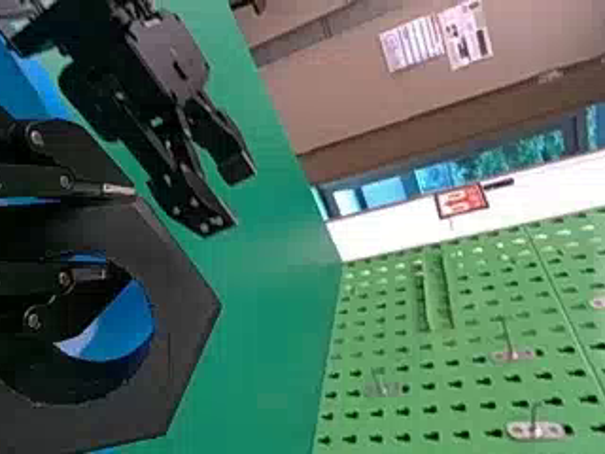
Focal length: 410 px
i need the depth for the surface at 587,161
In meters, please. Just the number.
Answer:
1.375
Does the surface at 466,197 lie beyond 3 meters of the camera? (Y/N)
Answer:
N
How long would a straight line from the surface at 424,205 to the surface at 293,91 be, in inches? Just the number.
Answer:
51.2
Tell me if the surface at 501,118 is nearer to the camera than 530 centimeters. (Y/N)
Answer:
Y
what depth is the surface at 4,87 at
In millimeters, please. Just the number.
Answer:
305
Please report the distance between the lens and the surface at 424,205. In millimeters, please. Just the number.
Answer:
1541
